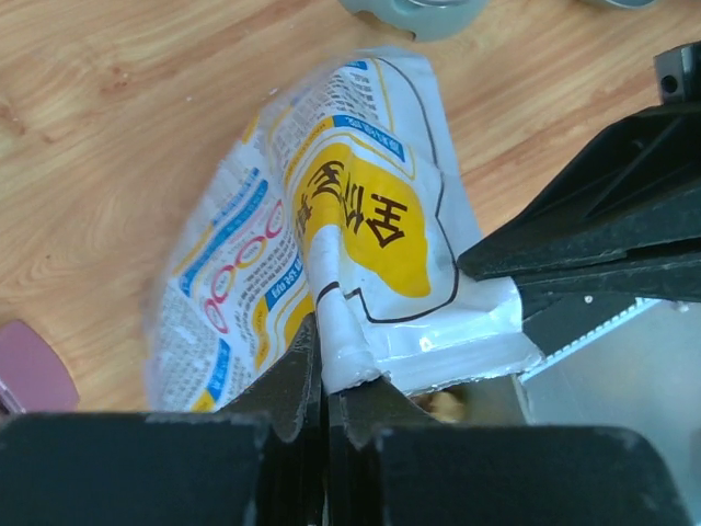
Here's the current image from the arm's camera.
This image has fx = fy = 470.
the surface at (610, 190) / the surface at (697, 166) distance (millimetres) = 27
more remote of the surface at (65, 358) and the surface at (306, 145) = surface at (65, 358)
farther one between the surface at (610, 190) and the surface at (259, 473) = surface at (610, 190)
